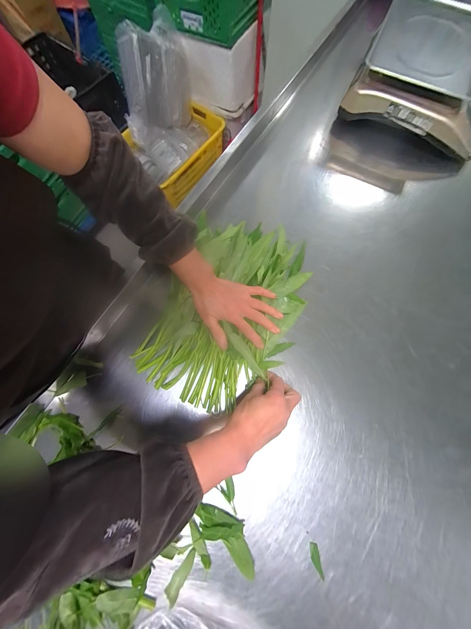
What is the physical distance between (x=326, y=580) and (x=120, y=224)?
62.5 cm

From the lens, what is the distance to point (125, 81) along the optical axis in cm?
104.1

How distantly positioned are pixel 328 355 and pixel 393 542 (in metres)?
0.30

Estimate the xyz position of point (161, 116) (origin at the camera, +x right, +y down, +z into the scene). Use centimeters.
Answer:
(-37.2, -98.8, 112.3)

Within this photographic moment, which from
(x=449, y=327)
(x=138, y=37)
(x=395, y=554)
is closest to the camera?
(x=395, y=554)

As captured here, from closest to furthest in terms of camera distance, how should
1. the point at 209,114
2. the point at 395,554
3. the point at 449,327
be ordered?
the point at 395,554 < the point at 449,327 < the point at 209,114

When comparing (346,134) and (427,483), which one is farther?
(346,134)

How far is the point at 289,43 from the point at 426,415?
1.63 metres

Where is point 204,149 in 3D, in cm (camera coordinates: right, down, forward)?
(-17.2, -91.2, 124.6)

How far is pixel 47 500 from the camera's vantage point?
201 millimetres

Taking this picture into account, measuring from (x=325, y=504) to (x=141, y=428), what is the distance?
33.9 centimetres

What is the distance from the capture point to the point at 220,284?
40.1 cm

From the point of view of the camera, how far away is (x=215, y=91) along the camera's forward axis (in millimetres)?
1260

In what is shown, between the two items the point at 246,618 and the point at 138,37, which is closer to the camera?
the point at 246,618

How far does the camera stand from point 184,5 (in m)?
0.90

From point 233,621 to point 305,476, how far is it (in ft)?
0.75

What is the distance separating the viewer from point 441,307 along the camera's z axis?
462 mm

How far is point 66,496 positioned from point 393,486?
0.47 m

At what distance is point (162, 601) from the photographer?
1.095 feet

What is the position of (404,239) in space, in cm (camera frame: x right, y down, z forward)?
(38.5, -17.0, 51.1)

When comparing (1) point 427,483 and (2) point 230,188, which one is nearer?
(1) point 427,483

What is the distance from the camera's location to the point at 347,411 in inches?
16.28

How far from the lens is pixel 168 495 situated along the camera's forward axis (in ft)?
0.73
